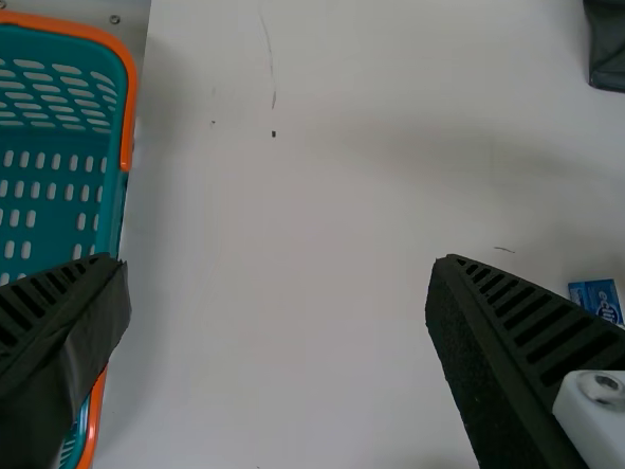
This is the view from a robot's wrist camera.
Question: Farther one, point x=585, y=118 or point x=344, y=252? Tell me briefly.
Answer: Point x=585, y=118 is farther.

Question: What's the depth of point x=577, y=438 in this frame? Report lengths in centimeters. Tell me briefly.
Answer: It's roughly 6.2cm from the lens.

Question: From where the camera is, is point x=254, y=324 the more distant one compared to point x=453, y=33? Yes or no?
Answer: No.

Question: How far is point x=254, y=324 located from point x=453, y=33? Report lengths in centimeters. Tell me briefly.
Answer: My estimate is 38.0cm.

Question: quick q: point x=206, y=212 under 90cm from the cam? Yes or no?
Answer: Yes.

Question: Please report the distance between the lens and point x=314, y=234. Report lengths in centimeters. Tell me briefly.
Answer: Around 39.1cm.

